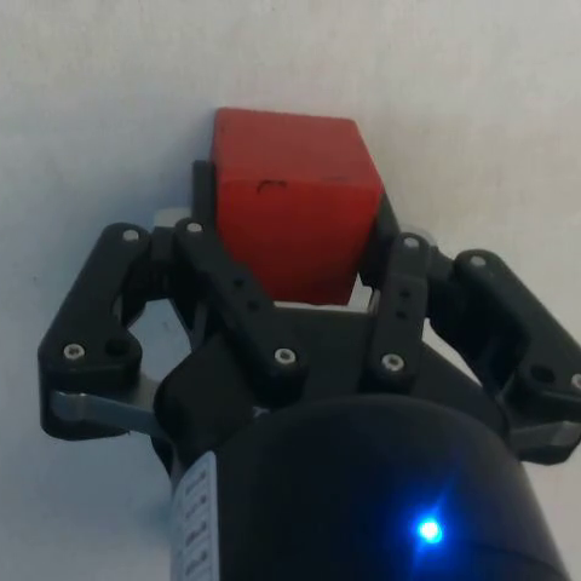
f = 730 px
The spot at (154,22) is 0 millimeters above the work surface.
